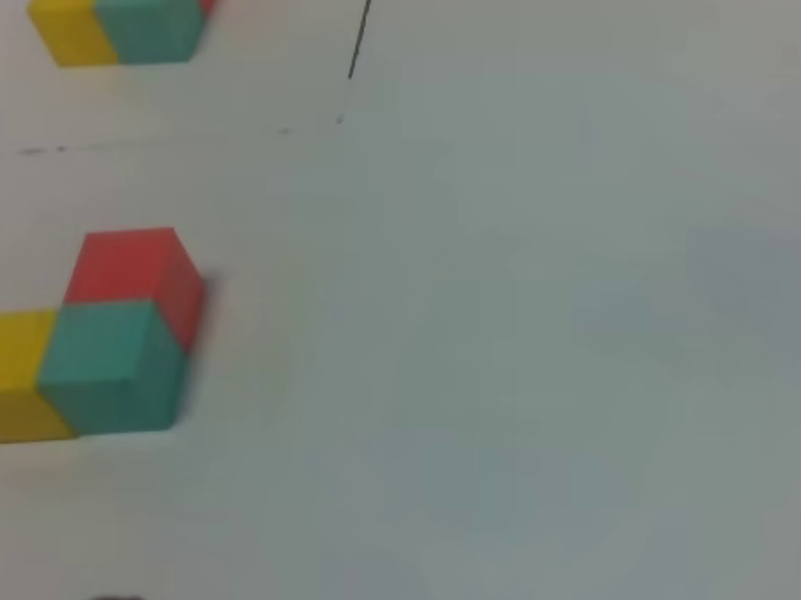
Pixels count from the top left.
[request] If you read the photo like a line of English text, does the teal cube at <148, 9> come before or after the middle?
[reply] before
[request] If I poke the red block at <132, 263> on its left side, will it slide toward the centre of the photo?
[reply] yes
